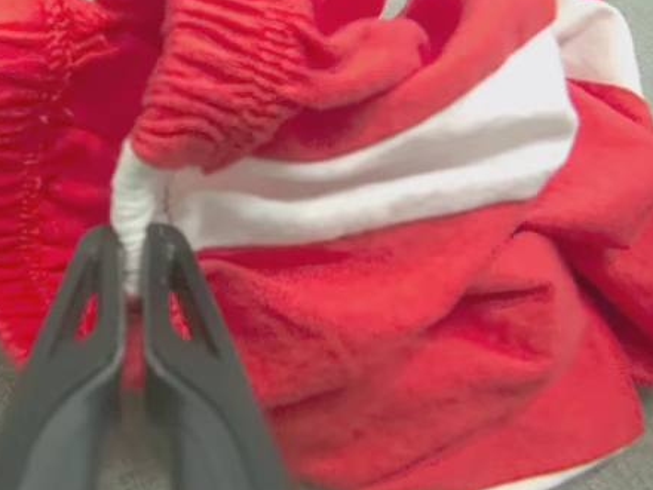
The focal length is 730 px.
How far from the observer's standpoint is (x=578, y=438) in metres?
0.19

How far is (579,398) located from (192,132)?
124 mm

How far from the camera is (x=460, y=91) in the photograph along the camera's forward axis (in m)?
0.14

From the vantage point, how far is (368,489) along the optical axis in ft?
0.53

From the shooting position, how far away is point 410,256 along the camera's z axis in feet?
0.46

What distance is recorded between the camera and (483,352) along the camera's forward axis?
0.538 ft

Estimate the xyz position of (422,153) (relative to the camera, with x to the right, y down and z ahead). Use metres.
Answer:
(0.016, -0.016, 0.137)

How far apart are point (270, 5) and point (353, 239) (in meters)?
0.05

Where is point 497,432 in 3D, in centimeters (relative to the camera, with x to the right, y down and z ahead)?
(3.6, 4.1, 17.7)

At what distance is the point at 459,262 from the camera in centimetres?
14.6

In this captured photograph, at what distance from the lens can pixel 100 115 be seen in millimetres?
114

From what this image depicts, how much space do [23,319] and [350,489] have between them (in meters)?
0.08

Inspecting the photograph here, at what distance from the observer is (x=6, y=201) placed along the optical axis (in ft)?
0.36

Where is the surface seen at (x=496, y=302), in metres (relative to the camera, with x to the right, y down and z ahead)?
(0.033, 0.011, 0.165)

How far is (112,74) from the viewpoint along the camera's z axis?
11.3cm

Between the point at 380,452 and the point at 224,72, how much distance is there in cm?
9.4
